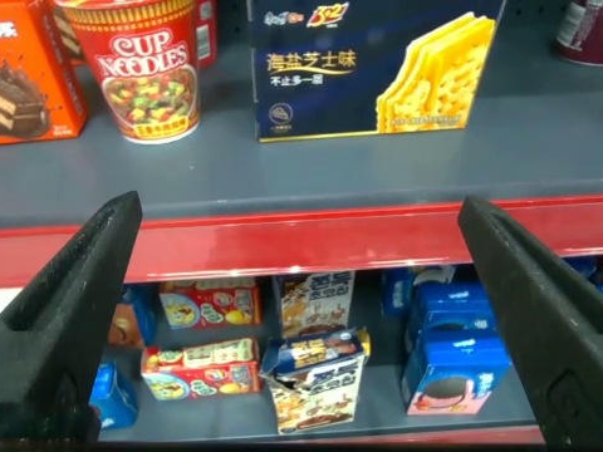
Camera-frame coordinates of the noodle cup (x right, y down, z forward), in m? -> (-0.082, -0.124, 0.257)
